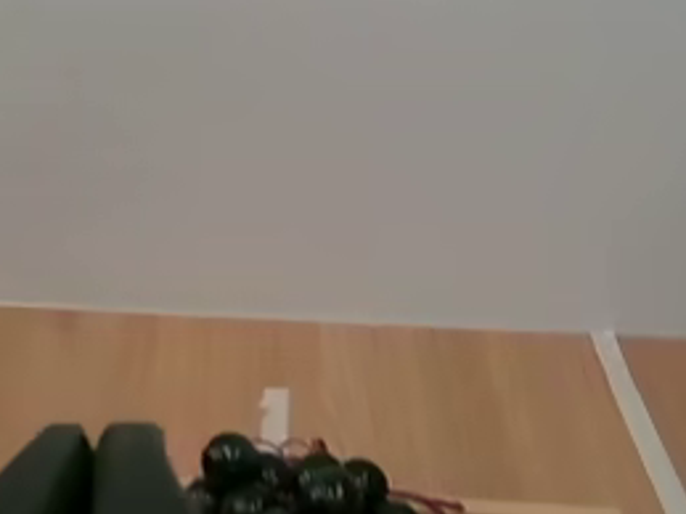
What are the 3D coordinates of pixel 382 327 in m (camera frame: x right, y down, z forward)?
(0.022, 0.041, 0.616)

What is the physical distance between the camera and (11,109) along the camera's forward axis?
529mm

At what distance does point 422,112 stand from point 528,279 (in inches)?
4.84

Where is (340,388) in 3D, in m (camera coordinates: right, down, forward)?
(-0.003, 0.071, 0.571)

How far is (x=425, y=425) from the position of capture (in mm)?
555

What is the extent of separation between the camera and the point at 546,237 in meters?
0.585

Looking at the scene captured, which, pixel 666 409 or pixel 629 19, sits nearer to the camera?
pixel 629 19

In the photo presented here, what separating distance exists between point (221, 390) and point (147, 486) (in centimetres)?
47.0

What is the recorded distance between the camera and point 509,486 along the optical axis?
52.4 cm

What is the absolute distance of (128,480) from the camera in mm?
100

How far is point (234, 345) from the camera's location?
1.939 feet

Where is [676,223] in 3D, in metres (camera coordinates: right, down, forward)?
(0.179, -0.019, 0.583)

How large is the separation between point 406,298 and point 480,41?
160mm

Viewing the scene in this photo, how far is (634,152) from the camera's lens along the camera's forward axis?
1.829 feet

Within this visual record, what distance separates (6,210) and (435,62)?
9.83 inches

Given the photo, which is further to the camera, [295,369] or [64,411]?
[295,369]

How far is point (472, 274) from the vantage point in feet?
1.958

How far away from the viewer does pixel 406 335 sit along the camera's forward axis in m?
0.613

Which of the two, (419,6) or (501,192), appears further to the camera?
(501,192)

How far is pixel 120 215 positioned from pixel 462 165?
18.9 cm

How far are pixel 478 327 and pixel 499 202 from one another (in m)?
0.086
